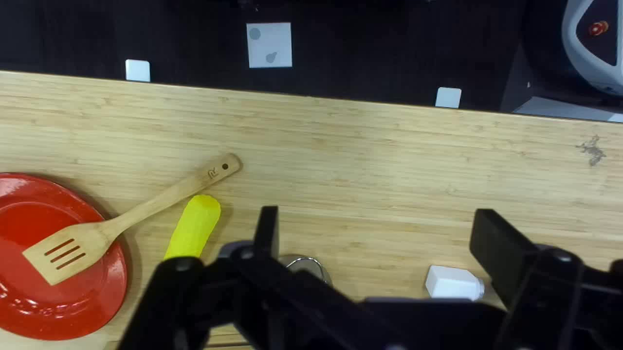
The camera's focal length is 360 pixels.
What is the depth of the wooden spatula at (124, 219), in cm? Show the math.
Actual span ≈ 29.7 cm
Endpoints: (36, 269), (237, 158)
Span in pixels = √((237 - 36)² + (269 - 158)²) = 230 px
Distance from the camera = focal length · actual span / span in pixels = 360 · 29.7 / 230 = 46.5 cm
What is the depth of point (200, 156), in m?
0.453
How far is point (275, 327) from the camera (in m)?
0.097
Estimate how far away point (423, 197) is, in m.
0.469
